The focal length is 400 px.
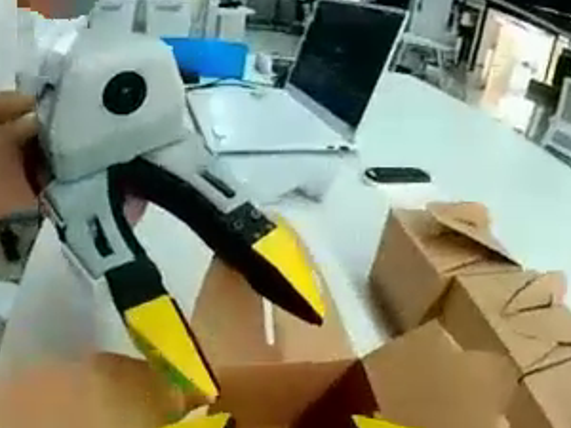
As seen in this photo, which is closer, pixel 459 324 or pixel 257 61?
pixel 459 324

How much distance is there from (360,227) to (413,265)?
0.551 feet

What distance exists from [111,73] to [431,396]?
218 mm

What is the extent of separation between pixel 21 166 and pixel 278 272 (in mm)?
190

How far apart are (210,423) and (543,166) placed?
1043 millimetres

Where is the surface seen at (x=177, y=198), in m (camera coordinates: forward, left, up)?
(0.211, 0.058, 0.008)

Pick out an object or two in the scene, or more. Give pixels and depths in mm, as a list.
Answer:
- laptop (330,67): 758 mm

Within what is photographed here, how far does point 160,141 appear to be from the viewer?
211mm

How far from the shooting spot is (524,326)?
0.785 feet

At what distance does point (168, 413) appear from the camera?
0.526 feet

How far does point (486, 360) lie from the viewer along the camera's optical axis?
18.1 cm

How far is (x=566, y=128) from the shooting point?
6.826 feet

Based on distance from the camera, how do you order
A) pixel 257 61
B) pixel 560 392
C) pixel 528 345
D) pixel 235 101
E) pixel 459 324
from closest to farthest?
pixel 560 392
pixel 528 345
pixel 459 324
pixel 235 101
pixel 257 61

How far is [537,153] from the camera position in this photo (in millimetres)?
971

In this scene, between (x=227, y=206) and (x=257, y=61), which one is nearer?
(x=227, y=206)

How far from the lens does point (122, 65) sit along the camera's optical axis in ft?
0.535

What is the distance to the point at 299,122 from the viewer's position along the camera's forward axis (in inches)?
29.34

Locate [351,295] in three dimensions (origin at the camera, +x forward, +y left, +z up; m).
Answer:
(0.375, -0.063, -0.078)
